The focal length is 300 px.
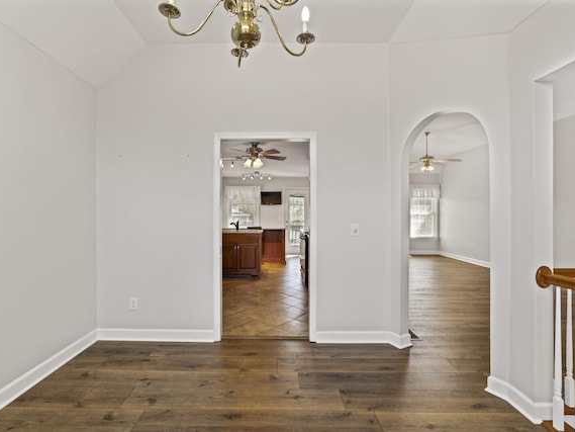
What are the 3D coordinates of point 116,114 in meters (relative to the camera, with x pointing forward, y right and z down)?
(2.98, -1.72, -1.02)

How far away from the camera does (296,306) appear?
423 centimetres

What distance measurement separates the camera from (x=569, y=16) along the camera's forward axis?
1.79m

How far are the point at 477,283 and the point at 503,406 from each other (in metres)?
3.97

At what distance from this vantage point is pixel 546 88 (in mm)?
2005

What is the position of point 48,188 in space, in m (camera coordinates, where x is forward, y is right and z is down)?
(2.39, -1.95, -0.22)

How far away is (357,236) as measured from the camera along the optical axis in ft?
9.93

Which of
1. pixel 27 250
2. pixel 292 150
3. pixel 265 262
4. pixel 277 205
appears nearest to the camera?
pixel 27 250

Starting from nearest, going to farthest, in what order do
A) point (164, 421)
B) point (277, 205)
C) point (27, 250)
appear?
point (164, 421) → point (27, 250) → point (277, 205)

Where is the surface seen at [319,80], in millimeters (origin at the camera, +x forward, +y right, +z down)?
(3018, 319, -1352)

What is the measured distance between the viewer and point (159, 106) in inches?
118

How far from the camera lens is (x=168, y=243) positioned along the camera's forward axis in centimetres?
300

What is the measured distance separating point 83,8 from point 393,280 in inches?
136

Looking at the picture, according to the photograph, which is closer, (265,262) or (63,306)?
(63,306)

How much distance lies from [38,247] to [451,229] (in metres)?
9.31

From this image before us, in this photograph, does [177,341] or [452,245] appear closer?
[177,341]

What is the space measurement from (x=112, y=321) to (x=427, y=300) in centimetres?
414

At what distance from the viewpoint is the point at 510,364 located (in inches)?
85.6

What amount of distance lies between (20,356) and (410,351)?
10.5ft

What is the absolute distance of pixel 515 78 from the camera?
2143 millimetres

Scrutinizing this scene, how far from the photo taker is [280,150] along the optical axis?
6307 millimetres

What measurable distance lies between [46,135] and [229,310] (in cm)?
275

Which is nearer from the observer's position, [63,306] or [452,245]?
[63,306]
